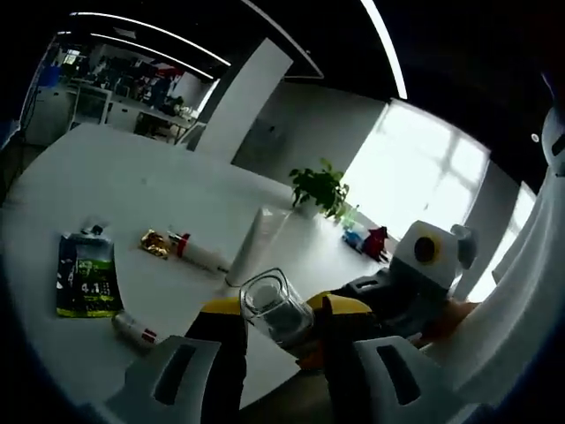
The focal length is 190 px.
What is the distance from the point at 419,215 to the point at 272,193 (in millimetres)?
1929

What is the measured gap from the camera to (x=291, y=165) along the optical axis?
10.123 feet

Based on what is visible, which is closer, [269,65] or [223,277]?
[223,277]

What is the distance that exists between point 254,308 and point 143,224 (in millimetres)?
365

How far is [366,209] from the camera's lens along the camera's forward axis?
2.389m

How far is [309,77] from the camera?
2976mm

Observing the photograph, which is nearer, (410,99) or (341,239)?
(341,239)

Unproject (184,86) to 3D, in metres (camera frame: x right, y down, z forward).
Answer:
(-3.174, -3.904, 4.177)

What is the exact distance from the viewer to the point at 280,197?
1207 mm

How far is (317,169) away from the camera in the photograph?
2821 mm

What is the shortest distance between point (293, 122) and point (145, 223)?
331.6 cm

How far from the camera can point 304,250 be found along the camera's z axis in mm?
674

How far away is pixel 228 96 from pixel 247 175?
1925mm

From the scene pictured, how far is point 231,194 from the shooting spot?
2.531 ft

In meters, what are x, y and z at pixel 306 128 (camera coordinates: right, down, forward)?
(0.348, -1.438, 2.987)

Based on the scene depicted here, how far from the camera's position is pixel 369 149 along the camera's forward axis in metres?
2.411

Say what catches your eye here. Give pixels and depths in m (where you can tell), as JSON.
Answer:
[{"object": "potted plant", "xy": [322, 188], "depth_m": 1.045}, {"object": "red band", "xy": [183, 246]}, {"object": "white tabletop", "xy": [132, 190], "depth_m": 0.377}, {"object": "dark green pouch", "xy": [85, 278]}, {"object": "small white tube", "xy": [134, 329]}]
